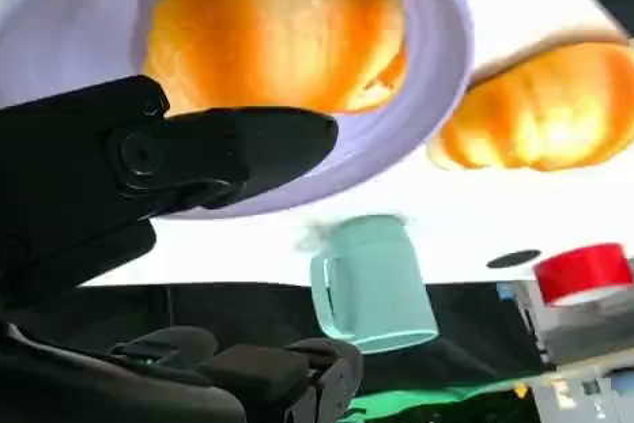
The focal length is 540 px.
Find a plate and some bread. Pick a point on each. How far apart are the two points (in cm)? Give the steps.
Plate: pixel (421, 91), depth ≈ 24.1 cm
Bread: pixel (278, 25), depth ≈ 16.0 cm
Difference across the image ≈ 6.8 cm
Depth difference = 24.1 - 16.0 = 8.1 cm
Straight-line distance = √(difference across the image² + depth difference²) = √(6.8² + 8.1²) = 10.6 cm
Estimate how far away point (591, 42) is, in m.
0.242
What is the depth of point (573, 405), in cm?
217.7
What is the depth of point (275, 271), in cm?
50.5
